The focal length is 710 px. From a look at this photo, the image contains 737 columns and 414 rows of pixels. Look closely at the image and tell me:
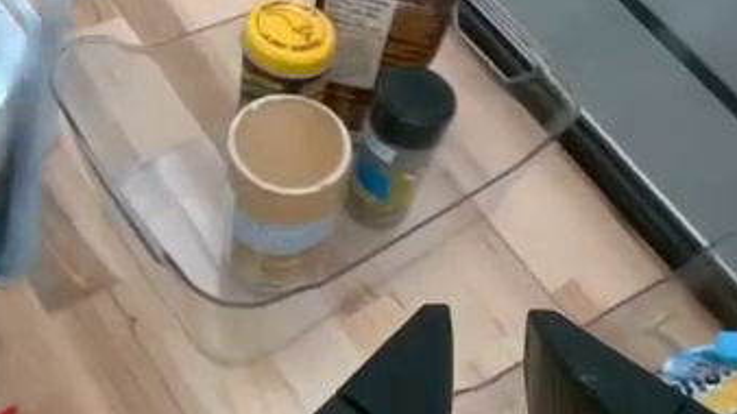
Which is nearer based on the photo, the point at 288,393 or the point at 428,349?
the point at 428,349

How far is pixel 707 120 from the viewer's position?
1921mm

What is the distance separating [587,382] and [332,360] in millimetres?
341

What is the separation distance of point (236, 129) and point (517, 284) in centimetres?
22.0

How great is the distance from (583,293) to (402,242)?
0.127 meters

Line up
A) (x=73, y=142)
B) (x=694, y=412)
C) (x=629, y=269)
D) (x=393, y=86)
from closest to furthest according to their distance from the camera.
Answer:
(x=694, y=412) → (x=393, y=86) → (x=73, y=142) → (x=629, y=269)

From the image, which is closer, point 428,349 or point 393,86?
point 428,349

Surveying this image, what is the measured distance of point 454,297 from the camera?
1.458 ft

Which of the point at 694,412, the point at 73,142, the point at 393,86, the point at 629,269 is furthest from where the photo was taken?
the point at 629,269

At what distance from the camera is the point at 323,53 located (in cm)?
37.8

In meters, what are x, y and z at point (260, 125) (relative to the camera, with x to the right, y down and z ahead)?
(-0.051, -0.039, 0.345)

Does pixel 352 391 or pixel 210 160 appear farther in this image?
pixel 210 160

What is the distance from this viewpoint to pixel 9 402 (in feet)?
1.194

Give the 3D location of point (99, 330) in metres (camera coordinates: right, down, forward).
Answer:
(-0.144, 0.067, 0.392)

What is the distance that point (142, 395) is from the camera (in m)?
0.378

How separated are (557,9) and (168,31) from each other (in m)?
1.770

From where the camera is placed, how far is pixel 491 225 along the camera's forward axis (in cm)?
48.0

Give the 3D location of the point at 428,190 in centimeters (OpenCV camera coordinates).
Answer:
(4.2, -1.1, 48.5)

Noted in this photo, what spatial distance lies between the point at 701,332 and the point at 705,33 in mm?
1966

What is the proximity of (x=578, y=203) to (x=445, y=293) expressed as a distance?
133mm

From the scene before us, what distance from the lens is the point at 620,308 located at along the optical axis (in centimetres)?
46.3

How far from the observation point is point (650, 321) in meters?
0.463

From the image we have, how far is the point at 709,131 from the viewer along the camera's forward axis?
1895 millimetres
